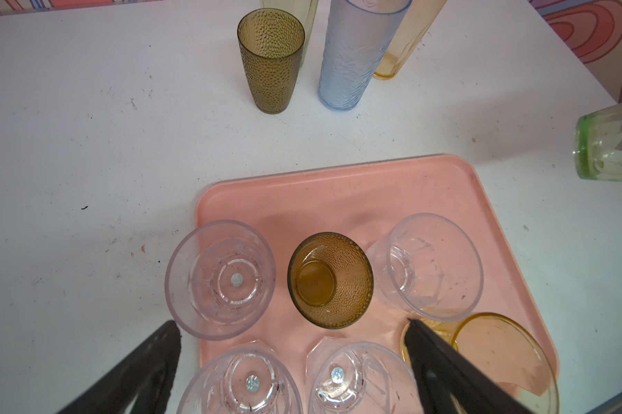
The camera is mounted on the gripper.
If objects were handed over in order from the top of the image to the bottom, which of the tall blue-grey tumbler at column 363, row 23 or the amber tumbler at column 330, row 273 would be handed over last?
The amber tumbler

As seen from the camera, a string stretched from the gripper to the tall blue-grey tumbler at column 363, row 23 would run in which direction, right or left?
Right

